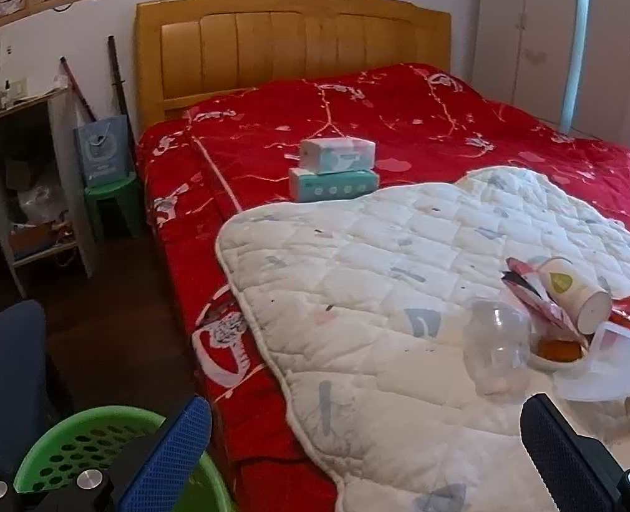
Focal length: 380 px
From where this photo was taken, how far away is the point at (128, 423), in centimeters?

36.7 centimetres

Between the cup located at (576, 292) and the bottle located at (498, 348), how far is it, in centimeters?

12.0 centimetres

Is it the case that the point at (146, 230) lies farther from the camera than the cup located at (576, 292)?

yes

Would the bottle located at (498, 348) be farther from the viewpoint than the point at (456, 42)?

no

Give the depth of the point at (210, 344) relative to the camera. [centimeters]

48.4 centimetres

